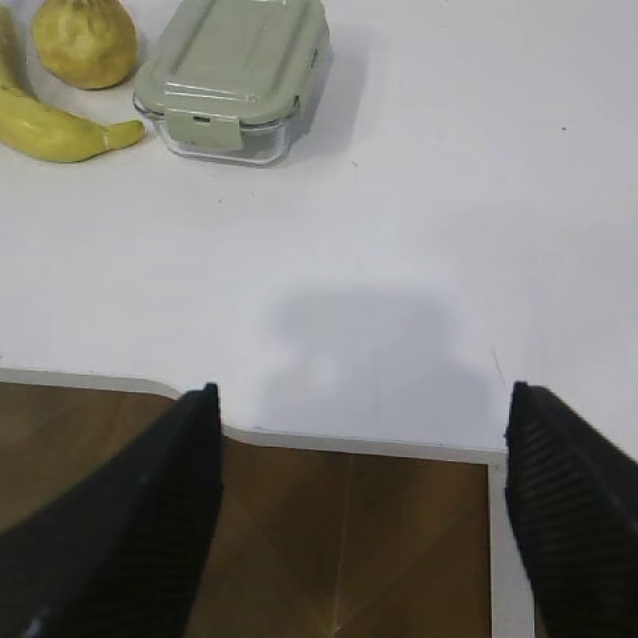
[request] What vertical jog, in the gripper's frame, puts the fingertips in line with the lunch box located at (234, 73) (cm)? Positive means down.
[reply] -3.0
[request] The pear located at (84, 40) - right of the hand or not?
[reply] No.
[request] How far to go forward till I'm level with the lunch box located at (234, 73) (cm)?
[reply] 32.4
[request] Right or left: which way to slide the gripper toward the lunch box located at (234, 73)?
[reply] left
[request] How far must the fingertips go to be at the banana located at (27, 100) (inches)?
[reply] 15.8
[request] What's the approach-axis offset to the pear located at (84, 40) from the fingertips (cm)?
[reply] 37.7
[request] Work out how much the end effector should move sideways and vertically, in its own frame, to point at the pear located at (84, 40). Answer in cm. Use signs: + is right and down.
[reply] -17.9, -4.6
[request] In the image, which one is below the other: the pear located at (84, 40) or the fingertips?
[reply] The fingertips.
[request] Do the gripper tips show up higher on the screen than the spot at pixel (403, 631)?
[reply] Yes.
